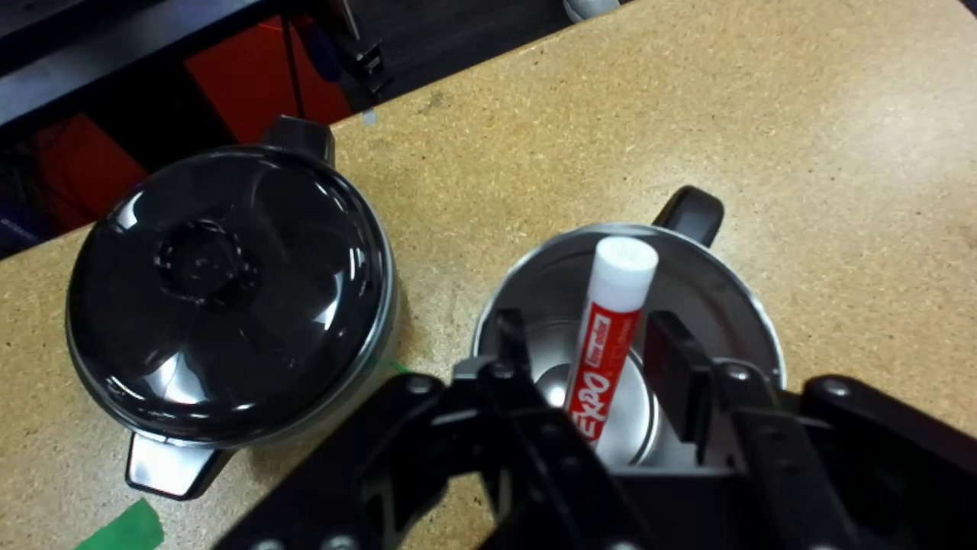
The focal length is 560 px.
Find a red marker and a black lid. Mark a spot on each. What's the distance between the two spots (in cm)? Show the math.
Red marker: at (603, 347), depth: about 17.7 cm
Black lid: at (230, 305), depth: about 19.5 cm
Difference in the image plane: about 12.7 cm
Depth difference = 19.5 - 17.7 = 1.8 cm
Distance = sqrt(difference in the image plane^2 + depth difference^2) = sqrt(12.7^2 + 1.8^2) = 12.8 cm
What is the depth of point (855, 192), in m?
0.303
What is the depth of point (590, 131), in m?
0.313
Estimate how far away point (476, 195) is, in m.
0.299
